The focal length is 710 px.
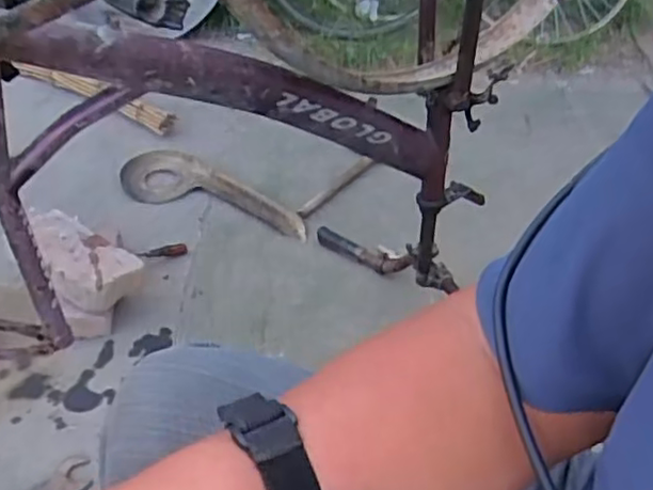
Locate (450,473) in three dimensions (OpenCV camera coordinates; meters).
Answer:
(0.053, 0.098, 0.303)

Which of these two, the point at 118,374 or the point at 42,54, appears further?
the point at 118,374

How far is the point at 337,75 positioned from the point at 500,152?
2.637 feet

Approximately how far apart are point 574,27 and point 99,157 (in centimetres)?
124.3

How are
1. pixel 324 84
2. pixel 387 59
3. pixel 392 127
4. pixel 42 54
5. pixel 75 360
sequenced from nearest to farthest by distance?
pixel 42 54, pixel 324 84, pixel 392 127, pixel 75 360, pixel 387 59

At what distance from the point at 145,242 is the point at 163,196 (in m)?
0.198

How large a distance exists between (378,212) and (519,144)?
368 mm

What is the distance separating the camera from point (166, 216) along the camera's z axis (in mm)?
1387

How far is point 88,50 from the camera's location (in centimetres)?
68.4

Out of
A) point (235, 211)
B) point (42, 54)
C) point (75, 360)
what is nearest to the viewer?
point (42, 54)

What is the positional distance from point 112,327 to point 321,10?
1.245 meters

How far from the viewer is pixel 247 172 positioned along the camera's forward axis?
151.3cm

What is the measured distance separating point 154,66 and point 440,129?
0.375 metres

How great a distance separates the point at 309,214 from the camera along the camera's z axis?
1384mm

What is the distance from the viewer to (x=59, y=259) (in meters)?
1.138

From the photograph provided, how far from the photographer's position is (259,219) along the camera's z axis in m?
1.406

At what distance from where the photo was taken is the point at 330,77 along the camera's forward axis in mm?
770

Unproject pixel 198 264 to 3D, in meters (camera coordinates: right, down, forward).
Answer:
(-0.233, 0.035, 1.287)

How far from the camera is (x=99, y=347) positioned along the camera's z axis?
1.145 metres

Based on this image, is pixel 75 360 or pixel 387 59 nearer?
pixel 75 360

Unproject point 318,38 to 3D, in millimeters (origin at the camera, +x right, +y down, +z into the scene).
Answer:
(-21, -521, 1790)

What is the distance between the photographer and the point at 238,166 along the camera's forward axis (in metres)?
1.529

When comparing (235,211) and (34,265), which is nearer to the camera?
(34,265)
